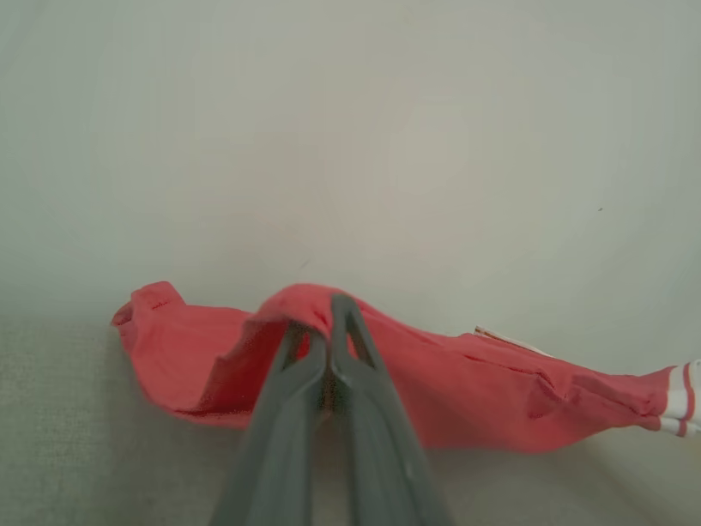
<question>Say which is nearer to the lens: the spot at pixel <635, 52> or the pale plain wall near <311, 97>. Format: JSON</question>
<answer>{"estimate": "pale plain wall near <311, 97>"}</answer>
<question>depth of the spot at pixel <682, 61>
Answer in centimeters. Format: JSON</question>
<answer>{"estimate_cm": 51.7}</answer>
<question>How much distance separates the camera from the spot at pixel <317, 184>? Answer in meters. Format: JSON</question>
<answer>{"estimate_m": 0.396}</answer>
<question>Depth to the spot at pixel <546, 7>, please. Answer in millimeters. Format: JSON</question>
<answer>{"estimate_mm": 418}</answer>
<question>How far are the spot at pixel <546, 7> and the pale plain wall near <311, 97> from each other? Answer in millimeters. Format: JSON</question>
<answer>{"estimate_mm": 249}</answer>
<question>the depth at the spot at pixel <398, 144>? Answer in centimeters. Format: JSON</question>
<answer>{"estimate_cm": 41.6}</answer>
